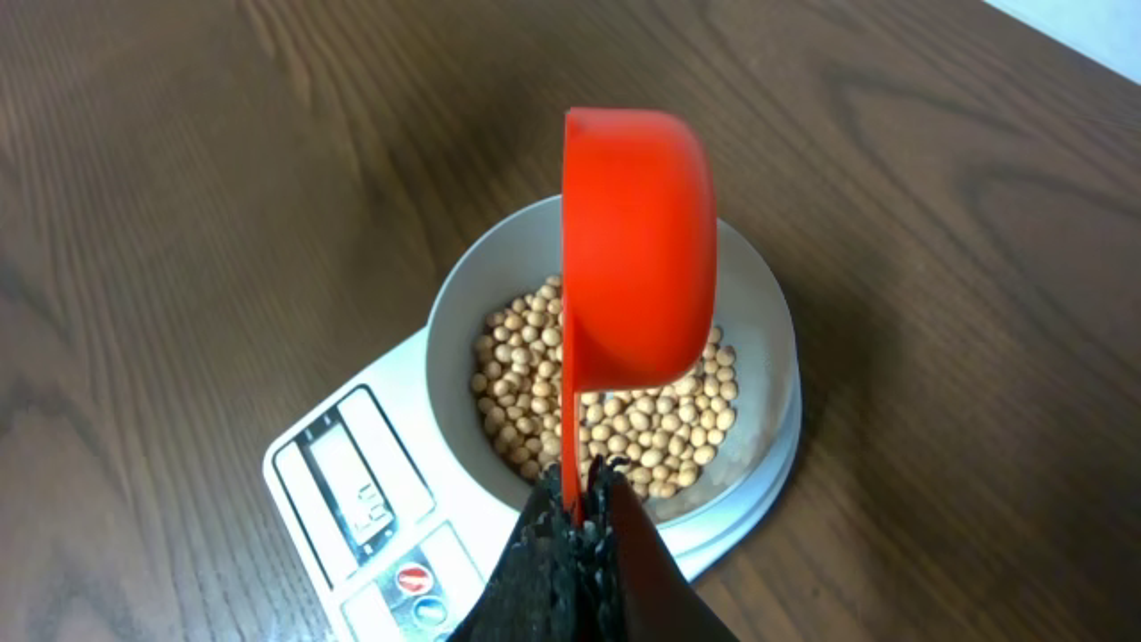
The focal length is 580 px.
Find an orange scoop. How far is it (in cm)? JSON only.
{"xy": [639, 216], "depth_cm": 10.3}
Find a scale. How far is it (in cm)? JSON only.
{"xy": [398, 526], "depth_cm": 23.5}
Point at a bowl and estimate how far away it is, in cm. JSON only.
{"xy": [505, 266], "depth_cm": 22.2}
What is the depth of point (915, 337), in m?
0.261
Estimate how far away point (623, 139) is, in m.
0.111
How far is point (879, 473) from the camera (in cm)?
23.9
